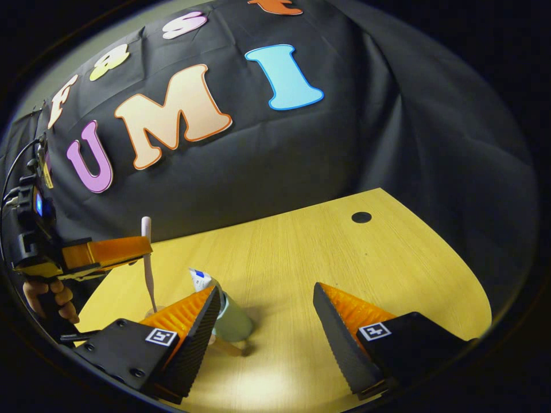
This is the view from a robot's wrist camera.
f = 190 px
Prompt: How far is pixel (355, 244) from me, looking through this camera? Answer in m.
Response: ~0.369 meters

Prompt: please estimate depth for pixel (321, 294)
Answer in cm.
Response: ~12.2 centimeters

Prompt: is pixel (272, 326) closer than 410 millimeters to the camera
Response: yes

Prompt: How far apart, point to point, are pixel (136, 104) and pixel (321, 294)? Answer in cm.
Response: ~72.7 centimeters

